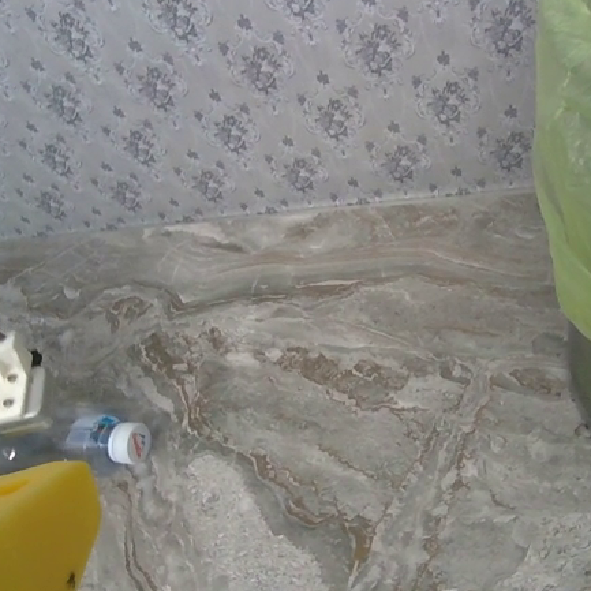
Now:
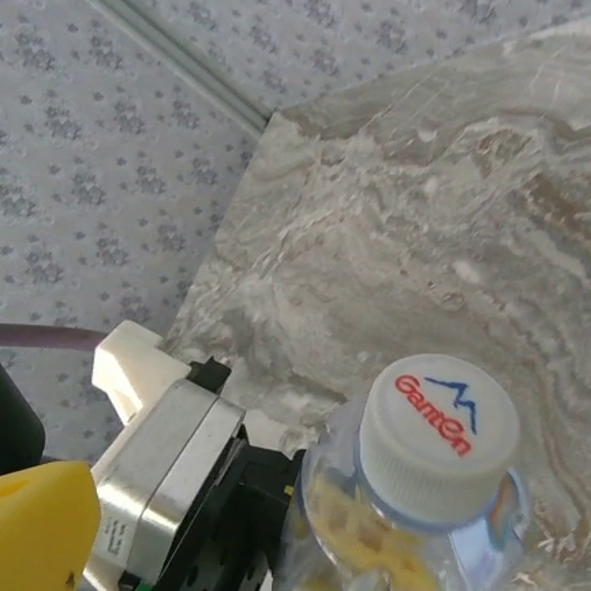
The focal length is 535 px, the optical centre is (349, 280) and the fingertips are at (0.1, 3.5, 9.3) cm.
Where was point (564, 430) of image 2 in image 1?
[141, 535]
